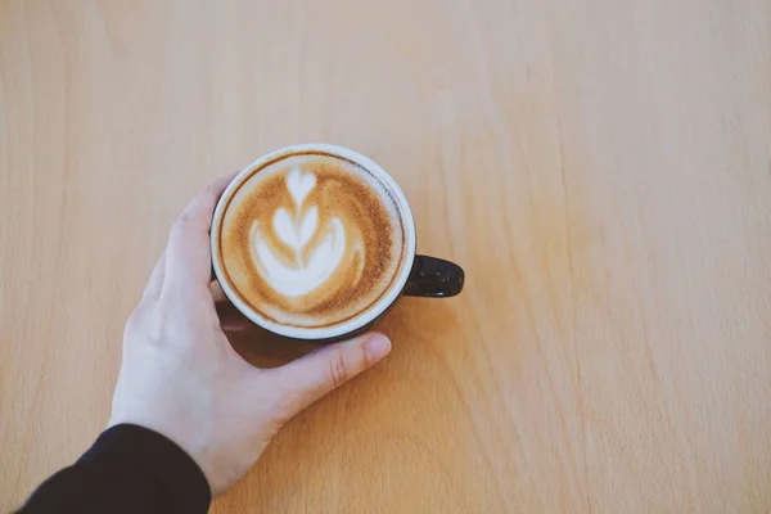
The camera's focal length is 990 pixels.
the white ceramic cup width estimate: 88mm
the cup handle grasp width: 19mm
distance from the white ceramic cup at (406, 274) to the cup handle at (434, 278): 17mm
